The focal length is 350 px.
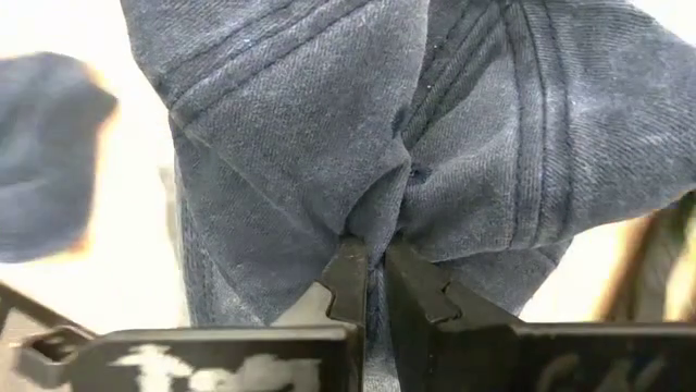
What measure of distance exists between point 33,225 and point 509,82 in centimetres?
47.6

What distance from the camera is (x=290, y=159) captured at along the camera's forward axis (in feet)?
0.337

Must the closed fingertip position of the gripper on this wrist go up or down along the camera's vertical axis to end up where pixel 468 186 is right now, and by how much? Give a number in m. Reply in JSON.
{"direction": "up", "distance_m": 0.021}

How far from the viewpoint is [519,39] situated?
0.388 ft

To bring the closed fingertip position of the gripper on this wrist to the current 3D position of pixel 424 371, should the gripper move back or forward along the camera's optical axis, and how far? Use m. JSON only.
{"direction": "back", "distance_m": 0.044}

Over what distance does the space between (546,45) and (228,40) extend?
0.328 feet

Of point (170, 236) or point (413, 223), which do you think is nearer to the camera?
point (413, 223)

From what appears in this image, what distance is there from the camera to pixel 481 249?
107 mm

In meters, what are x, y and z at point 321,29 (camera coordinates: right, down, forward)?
(-0.007, -0.044, 0.094)

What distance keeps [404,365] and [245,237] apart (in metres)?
0.065

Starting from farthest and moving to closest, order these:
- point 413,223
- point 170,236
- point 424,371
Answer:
point 170,236 > point 413,223 > point 424,371

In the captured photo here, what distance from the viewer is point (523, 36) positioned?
118 mm

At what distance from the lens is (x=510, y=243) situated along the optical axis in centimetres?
10.6

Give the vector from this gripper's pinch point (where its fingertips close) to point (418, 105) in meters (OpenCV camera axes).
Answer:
(0.014, -0.049, 0.011)

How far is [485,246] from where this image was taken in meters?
0.106

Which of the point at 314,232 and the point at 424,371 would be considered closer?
the point at 424,371

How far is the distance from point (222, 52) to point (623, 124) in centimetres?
11.6

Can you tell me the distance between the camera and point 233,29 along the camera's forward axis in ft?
0.318

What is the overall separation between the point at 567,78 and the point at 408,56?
0.054 m

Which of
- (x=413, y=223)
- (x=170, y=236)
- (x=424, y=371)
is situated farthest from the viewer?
(x=170, y=236)

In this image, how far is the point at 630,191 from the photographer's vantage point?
0.327 feet

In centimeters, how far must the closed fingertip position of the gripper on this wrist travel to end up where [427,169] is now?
3.1

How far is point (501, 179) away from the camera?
0.336 feet

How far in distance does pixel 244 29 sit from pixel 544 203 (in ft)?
0.318

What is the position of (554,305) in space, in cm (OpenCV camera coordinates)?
(18.3, 9.7, 30.8)

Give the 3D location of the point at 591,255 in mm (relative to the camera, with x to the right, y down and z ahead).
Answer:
(213, 53, 305)
